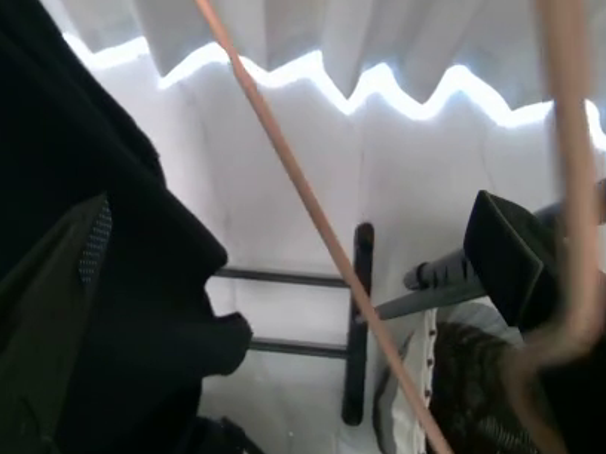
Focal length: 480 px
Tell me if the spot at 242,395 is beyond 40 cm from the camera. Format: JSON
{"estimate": true}
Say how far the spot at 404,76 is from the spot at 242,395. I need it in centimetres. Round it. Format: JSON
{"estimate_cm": 77}
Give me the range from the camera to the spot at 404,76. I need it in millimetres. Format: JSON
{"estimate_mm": 1089}
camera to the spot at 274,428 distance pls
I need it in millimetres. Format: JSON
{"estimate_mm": 962}
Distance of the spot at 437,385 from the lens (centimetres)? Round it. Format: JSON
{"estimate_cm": 96}
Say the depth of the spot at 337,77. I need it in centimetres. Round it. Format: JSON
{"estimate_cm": 108}
